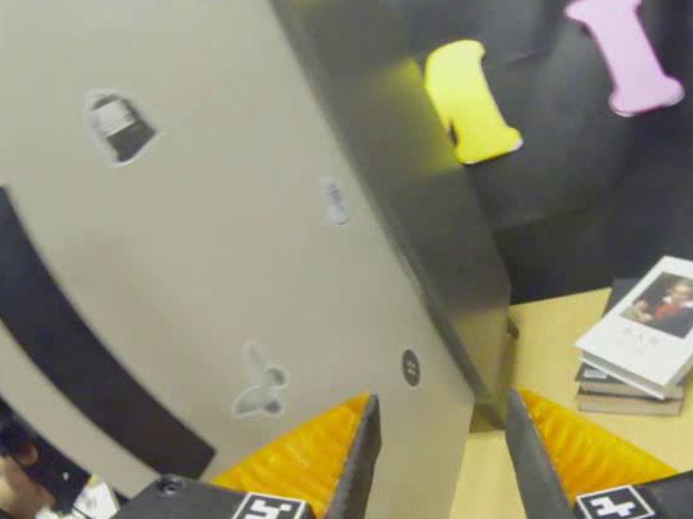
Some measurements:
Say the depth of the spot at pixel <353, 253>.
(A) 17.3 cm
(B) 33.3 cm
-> (B)
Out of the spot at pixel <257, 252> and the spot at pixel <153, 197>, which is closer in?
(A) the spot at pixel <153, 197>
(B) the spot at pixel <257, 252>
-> (A)
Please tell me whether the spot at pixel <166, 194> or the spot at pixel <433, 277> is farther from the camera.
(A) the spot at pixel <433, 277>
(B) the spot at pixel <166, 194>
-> (A)
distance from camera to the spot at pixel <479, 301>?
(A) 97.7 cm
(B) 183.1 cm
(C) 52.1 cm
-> (C)
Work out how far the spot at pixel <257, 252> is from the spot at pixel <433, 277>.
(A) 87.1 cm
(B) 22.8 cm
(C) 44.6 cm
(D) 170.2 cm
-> (B)
